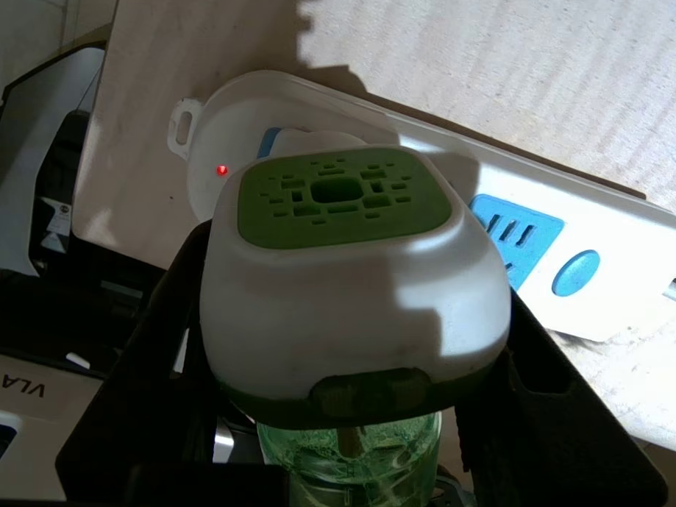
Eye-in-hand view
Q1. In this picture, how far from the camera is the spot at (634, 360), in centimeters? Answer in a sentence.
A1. The spot at (634, 360) appears at a camera distance of 24.8 centimeters.

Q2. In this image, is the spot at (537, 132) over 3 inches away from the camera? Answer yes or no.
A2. Yes.

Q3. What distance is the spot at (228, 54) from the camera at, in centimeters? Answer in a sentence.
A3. From the lens, the spot at (228, 54) is about 16.3 centimeters away.

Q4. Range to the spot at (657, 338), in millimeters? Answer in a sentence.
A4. The z-distance from the camera to the spot at (657, 338) is 240 millimeters.

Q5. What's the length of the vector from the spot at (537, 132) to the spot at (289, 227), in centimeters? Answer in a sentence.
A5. The direct distance between the spot at (537, 132) and the spot at (289, 227) works out to 14.6 centimeters.

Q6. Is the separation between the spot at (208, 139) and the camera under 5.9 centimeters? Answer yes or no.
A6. No.

